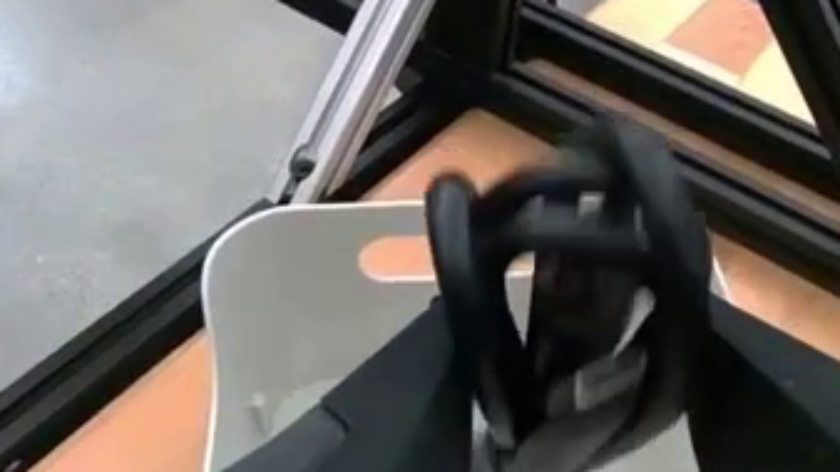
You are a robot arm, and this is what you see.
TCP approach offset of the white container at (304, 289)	11 cm
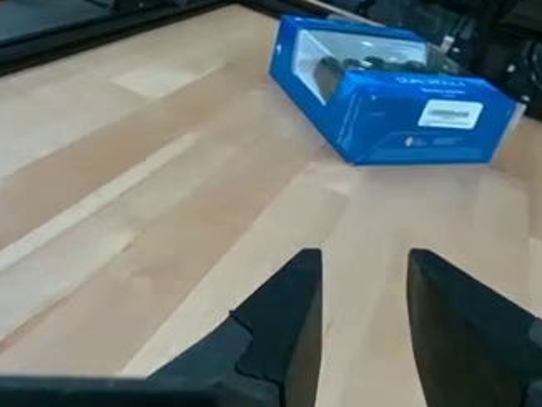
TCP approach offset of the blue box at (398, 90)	35 cm
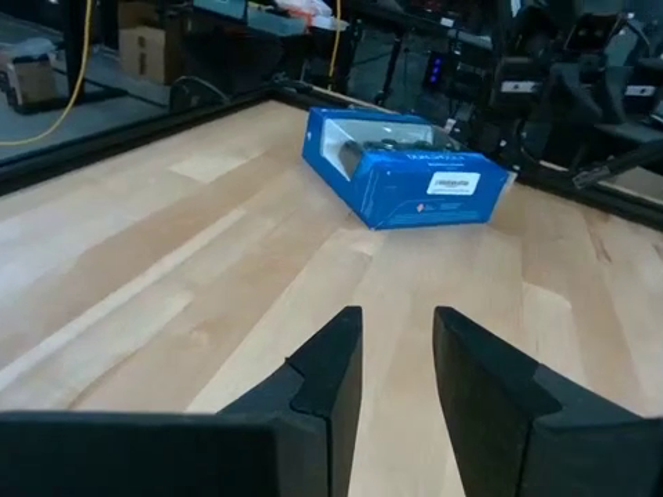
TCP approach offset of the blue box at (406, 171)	35 cm
